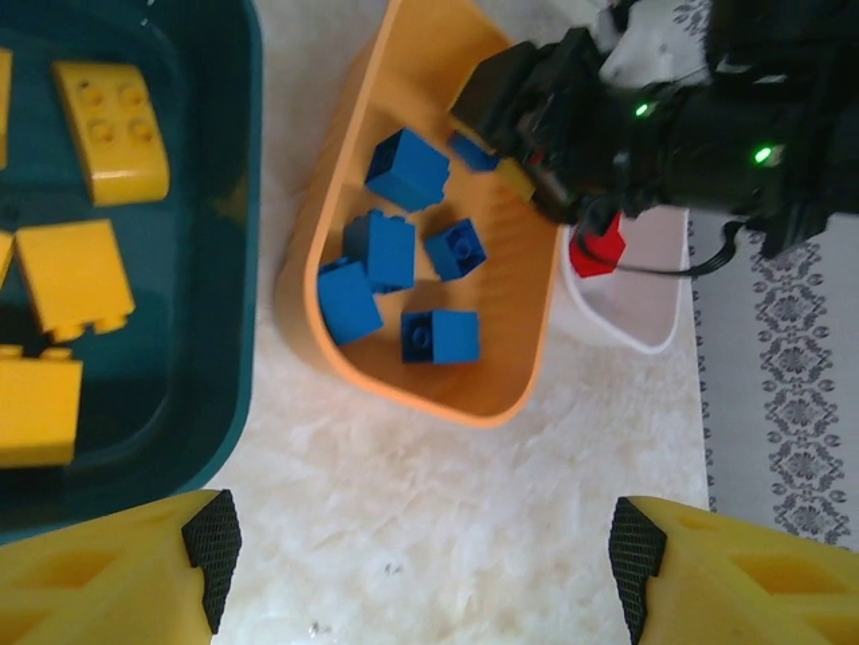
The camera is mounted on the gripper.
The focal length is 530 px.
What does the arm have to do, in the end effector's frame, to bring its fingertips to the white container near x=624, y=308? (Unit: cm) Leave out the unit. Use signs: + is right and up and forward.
(18.0, -12.1, 36.6)
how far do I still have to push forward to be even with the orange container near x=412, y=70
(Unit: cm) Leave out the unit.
33.5
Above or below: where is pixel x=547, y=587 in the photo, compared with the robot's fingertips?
Below.
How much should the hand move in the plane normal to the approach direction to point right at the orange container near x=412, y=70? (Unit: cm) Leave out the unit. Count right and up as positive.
(-0.9, 7.2)
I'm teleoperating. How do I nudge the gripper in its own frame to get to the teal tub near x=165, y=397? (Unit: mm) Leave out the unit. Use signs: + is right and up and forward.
(-123, -68, 140)
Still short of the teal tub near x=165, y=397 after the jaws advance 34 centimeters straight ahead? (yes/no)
No.
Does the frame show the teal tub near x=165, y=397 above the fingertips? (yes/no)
Yes.
